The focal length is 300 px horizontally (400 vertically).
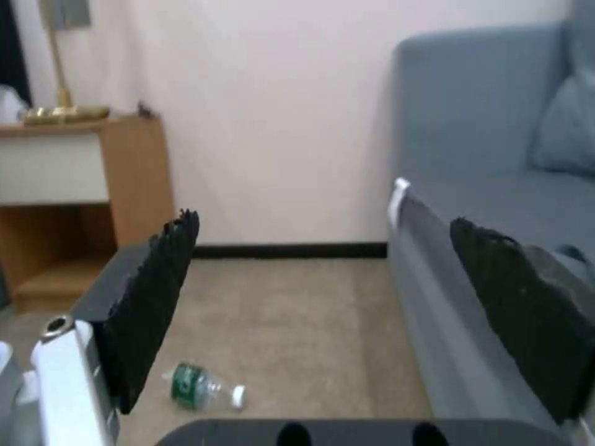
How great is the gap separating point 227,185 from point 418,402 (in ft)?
2.773

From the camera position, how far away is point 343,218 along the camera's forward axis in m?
1.157

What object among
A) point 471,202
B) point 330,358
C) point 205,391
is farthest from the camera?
point 330,358

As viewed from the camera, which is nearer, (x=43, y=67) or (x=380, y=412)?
(x=380, y=412)

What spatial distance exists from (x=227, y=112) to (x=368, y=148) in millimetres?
526

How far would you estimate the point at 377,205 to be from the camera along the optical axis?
1.135 meters

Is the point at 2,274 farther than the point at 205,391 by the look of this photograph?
Yes

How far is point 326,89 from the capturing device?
105.6 centimetres

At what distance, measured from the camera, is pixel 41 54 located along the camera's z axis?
1115mm

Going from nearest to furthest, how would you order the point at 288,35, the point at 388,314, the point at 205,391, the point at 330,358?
the point at 205,391 → the point at 330,358 → the point at 388,314 → the point at 288,35

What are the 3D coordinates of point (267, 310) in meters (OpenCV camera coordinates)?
(-0.095, 0.201, 0.929)

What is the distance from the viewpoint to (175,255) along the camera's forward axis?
102 mm

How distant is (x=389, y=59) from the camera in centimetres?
101.5

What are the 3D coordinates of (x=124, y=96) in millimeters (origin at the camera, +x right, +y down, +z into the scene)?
(-654, -359, 1127)

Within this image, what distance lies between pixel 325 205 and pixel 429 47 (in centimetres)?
51.7

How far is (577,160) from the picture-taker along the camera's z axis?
0.712 metres

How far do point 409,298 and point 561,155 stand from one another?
0.479 m

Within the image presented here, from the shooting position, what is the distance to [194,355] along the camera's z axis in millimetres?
781

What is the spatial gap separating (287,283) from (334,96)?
1.709 feet

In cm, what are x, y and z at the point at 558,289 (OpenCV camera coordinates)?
(6.7, 1.3, 7.7)

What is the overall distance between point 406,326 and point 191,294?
0.689 meters

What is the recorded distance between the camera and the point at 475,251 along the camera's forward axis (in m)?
0.106

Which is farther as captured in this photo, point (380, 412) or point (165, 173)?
point (165, 173)
